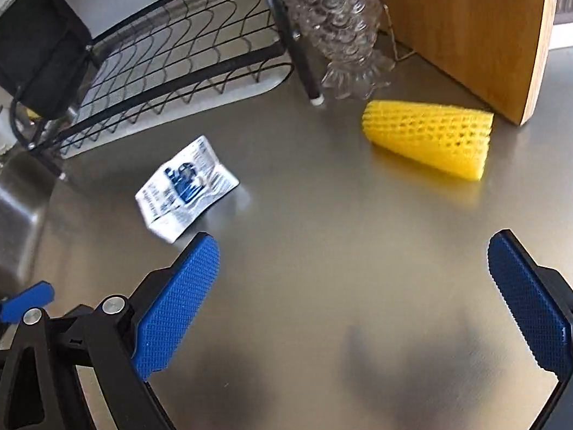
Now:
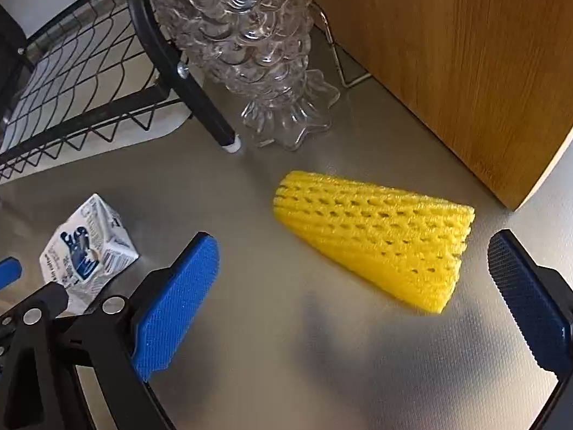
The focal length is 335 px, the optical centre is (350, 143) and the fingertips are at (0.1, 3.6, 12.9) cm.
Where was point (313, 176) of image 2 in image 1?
[387, 103]
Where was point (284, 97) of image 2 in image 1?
[358, 63]
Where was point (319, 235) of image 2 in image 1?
[393, 140]
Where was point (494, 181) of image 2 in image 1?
[504, 105]
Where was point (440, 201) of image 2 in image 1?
[469, 111]
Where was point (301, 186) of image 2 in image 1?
[379, 110]
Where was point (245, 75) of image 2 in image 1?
[340, 40]
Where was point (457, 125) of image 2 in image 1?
[476, 75]
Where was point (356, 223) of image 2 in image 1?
[418, 127]
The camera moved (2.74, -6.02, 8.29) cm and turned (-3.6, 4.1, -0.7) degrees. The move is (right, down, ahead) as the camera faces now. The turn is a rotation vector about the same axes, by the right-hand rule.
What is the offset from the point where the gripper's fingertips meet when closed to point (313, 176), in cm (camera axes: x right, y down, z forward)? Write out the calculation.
Same point in image 1: (387, 103)
Lens distortion: small
With the camera's turn undone = (387, 103) rotated by (3.6, -4.1, 0.7) degrees = (364, 82)
Parallax in y = 82 - 176 = -94 px
Pixels from centre = 82 - 143 = -61 px
Depth = (focal length · move down - pixels from centre · move ahead) / parallax = (335 · (-6.02) - (-61) · 8.29) / (-94) = (-2016.7 - (-505.69)) / (-94) = -1511.01 / (-94) = 16.1 cm
Right of the camera = (x - centre x) · depth / focal length = (313 - 350) · 16.1 / 335 = -1.8 cm
Down from the camera = (y - centre y) · depth / focal length = (176 - 143) · 16.1 / 335 = 1.6 cm
Offset = (right, down, depth) - fingertips = (-1.8, 1.6, 16.1) - (0.1, 3.6, 12.9) = (-1.9, -2.0, 3.2) cm
Would closing now pinch that exact spot? no
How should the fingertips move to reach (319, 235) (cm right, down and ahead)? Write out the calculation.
Same point in image 1: (393, 140)
Lens distortion: small
With the camera's turn undone = (393, 140) rotated by (3.6, -4.1, 0.7) degrees = (369, 119)
Parallax in y = 119 - 235 = -116 px
Pixels from centre = 119 - 143 = -24 px
Depth = (focal length · move down - pixels from centre · move ahead) / parallax = (335 · (-6.02) - (-24) · 8.29) / (-116) = (-2016.7 - (-198.96)) / (-116) = -1817.74 / (-116) = 15.7 cm
Right of the camera = (x - centre x) · depth / focal length = (319 - 350) · 15.7 / 335 = -1.5 cm
Down from the camera = (y - centre y) · depth / focal length = (235 - 143) · 15.7 / 335 = 4.3 cm
Offset = (right, down, depth) - fingertips = (-1.5, 4.3, 15.7) - (0.1, 3.6, 12.9) = (-1.6, 0.7, 2.8) cm
Would closing now pinch that exact spot? no
